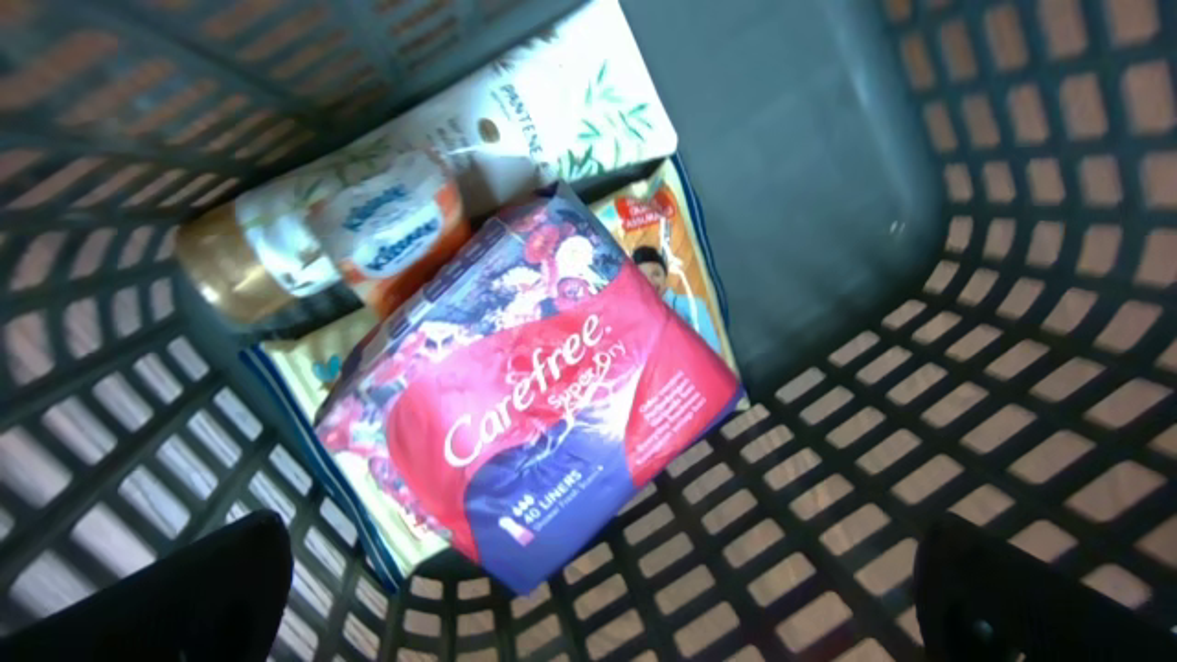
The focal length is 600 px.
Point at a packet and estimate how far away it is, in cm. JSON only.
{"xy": [534, 387], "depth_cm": 22.3}
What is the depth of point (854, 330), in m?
0.341
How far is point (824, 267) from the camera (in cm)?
33.9
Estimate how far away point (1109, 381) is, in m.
0.238
